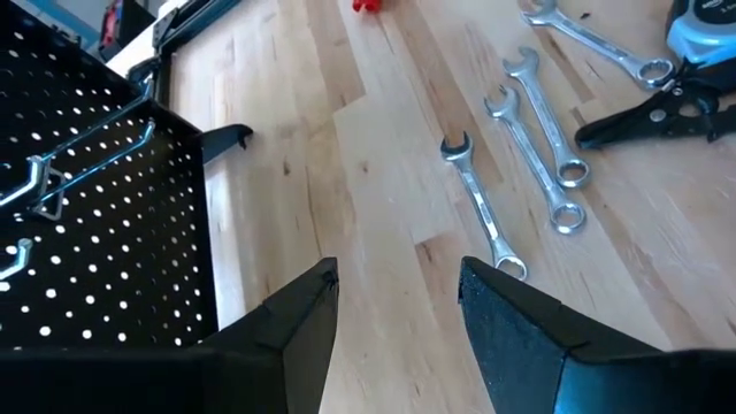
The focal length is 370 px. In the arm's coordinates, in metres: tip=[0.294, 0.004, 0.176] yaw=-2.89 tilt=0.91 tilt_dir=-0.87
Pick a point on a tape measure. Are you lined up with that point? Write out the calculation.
Tape measure: pixel (702, 22)
Going straight down, the gripper lands at: (517, 336)
Error right in the picture ≈ 0.150 m
Error up in the picture ≈ 0.181 m
Picture right, in the arm's axes = (cos(yaw), sin(yaw)) = (cos(-2.89), sin(-2.89)) = (-0.969, -0.249)
Picture up, in the arm's axes = (-sin(yaw), cos(yaw)) = (0.249, -0.969)
Move = error right × picture right + error up × picture up = 0.150 × (-0.969, -0.249) + 0.181 × (0.249, -0.969) = (-0.100, -0.213) m
New position = tip + move = (0.294, 0.004) + (-0.100, -0.213) = (0.194, -0.209) m
Length of the move = √((-0.100)² + (-0.213)²) = 0.235 m
Lined up (within 0.02 m)? 0.235 ≥ 0.02, so no
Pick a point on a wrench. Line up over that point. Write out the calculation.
Wrench: pixel (566, 211)
Going straight down, the gripper lands at: (517, 336)
Error right in the picture ≈ 0.048 m
Error up in the picture ≈ 0.083 m
Picture right, in the arm's axes = (cos(yaw), sin(yaw)) = (cos(-2.89), sin(-2.89)) = (-0.969, -0.249)
Picture up, in the arm's axes = (-sin(yaw), cos(yaw)) = (0.249, -0.969)
Move = error right × picture right + error up × picture up = 0.048 × (-0.969, -0.249) + 0.083 × (0.249, -0.969) = (-0.026, -0.092) m
New position = tip + move = (0.294, 0.004) + (-0.026, -0.092) = (0.268, -0.088) m
Length of the move = √((-0.026)² + (-0.092)²) = 0.096 m
Already lined up (within 0.02 m)? 0.096 ≥ 0.02, so no
